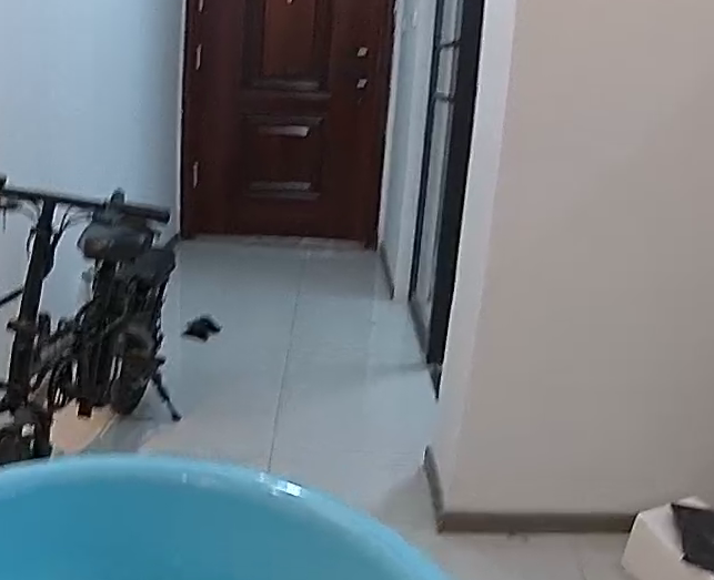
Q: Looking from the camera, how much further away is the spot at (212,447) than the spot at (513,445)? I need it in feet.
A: 1.2 feet.
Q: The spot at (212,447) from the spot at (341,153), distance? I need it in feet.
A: 7.7 feet.
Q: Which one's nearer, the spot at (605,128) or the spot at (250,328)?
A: The spot at (605,128).
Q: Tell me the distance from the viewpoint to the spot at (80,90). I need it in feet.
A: 7.3 feet.
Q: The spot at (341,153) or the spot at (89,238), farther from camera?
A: The spot at (341,153).
